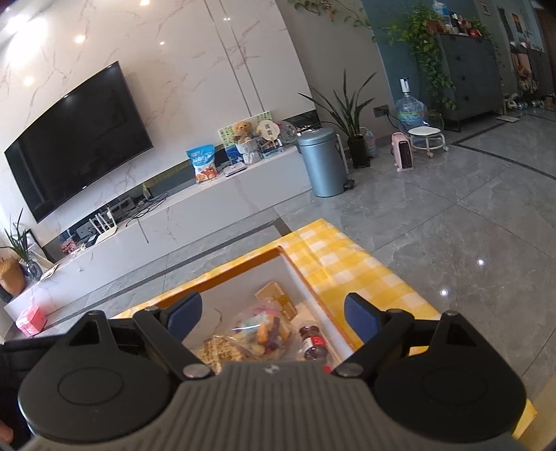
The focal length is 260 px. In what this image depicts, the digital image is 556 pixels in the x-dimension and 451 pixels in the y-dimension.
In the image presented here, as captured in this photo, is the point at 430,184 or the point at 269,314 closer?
the point at 269,314

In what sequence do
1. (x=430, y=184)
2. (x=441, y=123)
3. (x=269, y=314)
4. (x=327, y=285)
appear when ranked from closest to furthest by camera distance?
(x=269, y=314) → (x=327, y=285) → (x=430, y=184) → (x=441, y=123)

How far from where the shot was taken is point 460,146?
1546 mm

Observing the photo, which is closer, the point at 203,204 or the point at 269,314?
the point at 269,314

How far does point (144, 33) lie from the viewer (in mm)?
1194

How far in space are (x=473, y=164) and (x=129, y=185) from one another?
234.6 cm

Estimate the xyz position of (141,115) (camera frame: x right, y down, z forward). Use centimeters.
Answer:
(-88.4, -78.6, 144.6)

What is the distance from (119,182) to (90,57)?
98.0cm

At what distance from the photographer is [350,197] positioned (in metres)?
1.47

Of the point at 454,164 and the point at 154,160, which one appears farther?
the point at 154,160

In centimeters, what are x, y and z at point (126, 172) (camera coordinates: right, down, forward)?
(-103.1, -42.2, 157.4)

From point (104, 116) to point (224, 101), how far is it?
822 mm

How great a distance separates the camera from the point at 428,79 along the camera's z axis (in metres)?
1.69

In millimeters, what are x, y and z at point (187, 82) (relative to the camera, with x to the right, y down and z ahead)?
(-577, -993, 1443)

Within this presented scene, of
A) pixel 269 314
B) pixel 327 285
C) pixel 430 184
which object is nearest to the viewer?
pixel 269 314

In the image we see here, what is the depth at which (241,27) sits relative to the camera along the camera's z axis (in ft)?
4.45

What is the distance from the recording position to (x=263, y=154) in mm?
1663

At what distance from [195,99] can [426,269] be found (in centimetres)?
163.1

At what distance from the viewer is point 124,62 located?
1.24 metres

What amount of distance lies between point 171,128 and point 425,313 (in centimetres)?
173.4

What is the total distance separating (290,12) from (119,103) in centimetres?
134.7

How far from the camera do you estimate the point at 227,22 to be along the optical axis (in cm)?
131.4

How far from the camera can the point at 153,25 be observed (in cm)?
118.4
